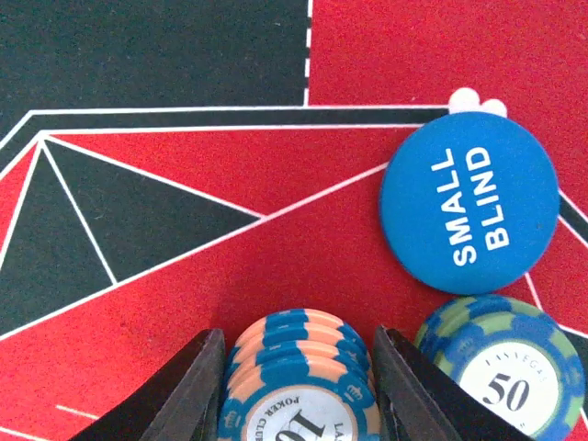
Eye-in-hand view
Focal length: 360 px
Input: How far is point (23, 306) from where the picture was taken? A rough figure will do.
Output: Somewhere near 4in.
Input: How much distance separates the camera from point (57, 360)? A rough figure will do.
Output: Roughly 4in.
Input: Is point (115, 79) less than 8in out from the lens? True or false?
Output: True.
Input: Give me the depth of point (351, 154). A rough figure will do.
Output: About 4in.
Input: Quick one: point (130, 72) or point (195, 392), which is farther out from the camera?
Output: Point (130, 72) is the farther one.
